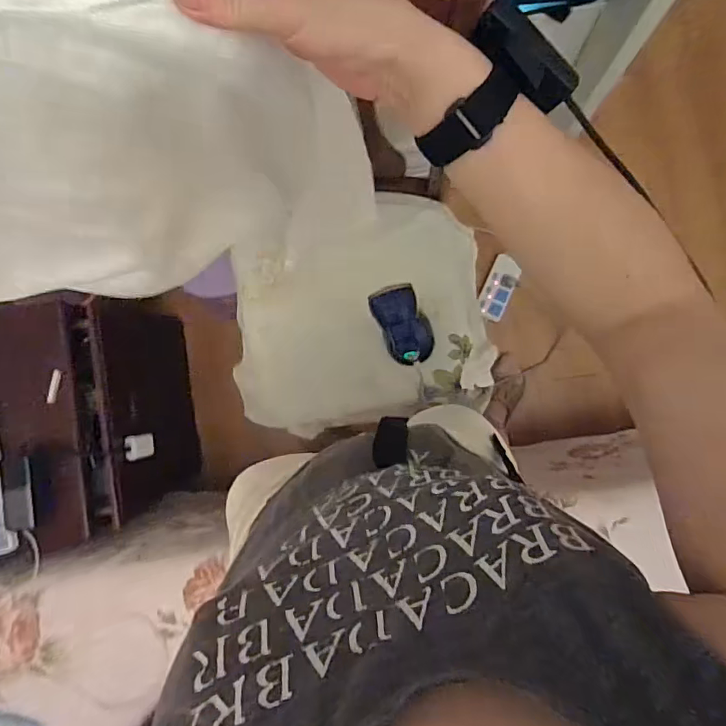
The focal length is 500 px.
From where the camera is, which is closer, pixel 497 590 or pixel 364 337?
pixel 497 590

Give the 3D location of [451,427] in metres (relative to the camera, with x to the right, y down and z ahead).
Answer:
(0.133, 0.092, 0.738)

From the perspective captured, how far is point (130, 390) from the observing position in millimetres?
1135

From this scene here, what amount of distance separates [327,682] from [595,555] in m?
0.137

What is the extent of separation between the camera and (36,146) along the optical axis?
277 mm

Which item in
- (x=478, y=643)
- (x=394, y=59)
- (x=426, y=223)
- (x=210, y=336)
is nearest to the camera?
(x=478, y=643)

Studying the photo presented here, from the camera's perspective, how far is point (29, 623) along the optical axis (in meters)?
1.011

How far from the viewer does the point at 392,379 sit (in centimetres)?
91.8

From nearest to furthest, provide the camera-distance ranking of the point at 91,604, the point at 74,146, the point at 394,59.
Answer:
the point at 394,59, the point at 74,146, the point at 91,604

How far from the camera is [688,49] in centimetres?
145.6

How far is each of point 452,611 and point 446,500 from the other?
7.4cm

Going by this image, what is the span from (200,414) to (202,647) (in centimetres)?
132.3

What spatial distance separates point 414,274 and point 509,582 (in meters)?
0.695

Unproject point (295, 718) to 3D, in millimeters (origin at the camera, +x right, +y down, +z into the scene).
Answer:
(-27, 149, 229)

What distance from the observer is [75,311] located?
102.6 cm

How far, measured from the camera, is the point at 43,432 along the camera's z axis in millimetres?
1033

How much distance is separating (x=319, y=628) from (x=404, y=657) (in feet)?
0.173

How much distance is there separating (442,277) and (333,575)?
0.672m

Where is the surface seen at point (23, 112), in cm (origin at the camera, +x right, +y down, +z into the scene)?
(-16.6, -12.4, 25.4)

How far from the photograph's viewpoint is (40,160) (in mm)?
287

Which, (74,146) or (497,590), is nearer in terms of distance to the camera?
(497,590)

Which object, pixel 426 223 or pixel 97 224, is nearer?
pixel 97 224

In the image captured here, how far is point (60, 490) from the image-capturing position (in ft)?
3.404
